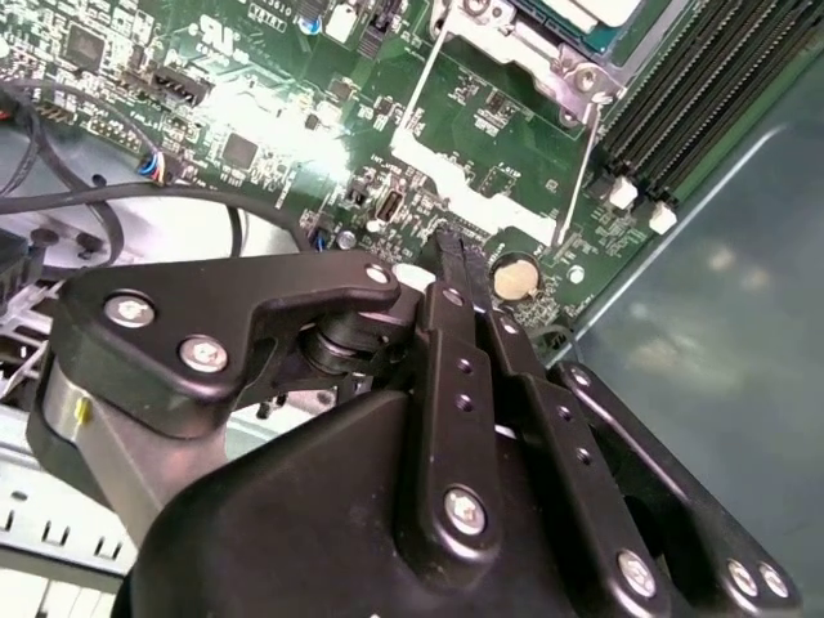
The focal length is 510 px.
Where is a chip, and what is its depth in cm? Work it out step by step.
Position in the image: (84, 52)
Endpoints: (79, 69), (88, 33)
Size in the image = √((88 - 79)² + (69 - 33)²) = 37 px
Physical size ≈ 1.3 cm
Distance = focal length · physical size / size in the image = 510 · 1.3 / 37 = 17.9 cm
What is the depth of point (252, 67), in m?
0.177
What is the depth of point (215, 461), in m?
0.069
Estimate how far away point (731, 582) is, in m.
0.077
